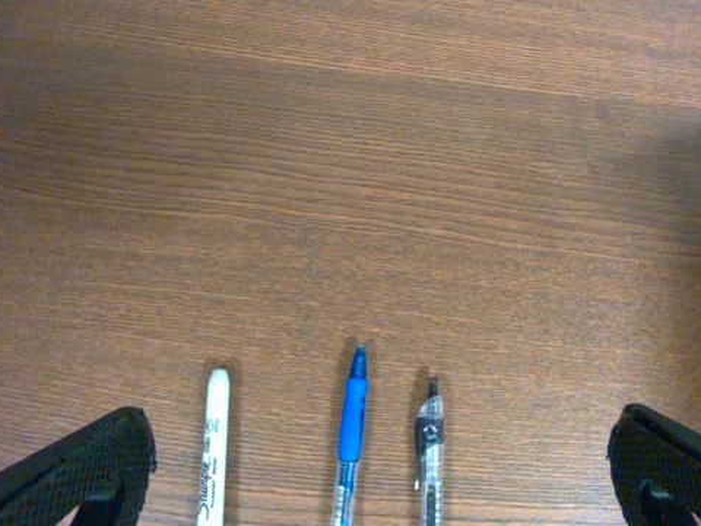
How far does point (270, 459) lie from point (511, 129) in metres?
0.23

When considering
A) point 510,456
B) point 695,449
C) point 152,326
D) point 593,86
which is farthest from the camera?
point 593,86

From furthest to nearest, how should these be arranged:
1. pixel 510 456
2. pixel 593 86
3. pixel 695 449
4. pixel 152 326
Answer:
pixel 593 86
pixel 152 326
pixel 510 456
pixel 695 449

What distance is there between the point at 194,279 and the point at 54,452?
203mm

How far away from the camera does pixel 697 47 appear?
0.967ft

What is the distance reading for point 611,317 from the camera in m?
0.26

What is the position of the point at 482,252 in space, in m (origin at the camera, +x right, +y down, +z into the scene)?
(0.077, -0.006, 0.269)

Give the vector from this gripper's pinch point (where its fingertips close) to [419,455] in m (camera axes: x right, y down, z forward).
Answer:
(0.029, 0.064, 0.145)

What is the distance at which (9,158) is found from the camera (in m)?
0.30

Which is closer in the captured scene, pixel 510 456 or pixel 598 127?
pixel 510 456

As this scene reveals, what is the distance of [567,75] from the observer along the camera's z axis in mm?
294

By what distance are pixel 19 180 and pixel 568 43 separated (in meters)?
0.35

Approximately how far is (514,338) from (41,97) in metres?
0.32

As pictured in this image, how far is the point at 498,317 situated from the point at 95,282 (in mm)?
226

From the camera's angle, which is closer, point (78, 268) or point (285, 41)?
point (78, 268)

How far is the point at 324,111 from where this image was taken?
29.5cm

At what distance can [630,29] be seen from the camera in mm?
300

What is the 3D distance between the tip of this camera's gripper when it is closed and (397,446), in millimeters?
165

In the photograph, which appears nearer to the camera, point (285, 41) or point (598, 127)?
point (598, 127)

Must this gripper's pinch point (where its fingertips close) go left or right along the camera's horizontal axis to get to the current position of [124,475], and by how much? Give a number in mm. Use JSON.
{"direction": "left", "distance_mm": 48}

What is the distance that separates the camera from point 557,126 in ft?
0.94

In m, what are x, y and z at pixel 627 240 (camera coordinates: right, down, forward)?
(0.164, -0.013, 0.267)

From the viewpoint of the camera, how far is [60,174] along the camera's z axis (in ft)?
0.96

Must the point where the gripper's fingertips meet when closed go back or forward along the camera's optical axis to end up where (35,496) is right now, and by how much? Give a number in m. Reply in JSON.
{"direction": "back", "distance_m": 0.026}

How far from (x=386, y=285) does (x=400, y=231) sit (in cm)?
3.3

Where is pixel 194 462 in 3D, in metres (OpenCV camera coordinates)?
(-0.080, 0.103, 0.251)

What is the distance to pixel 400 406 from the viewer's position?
251mm
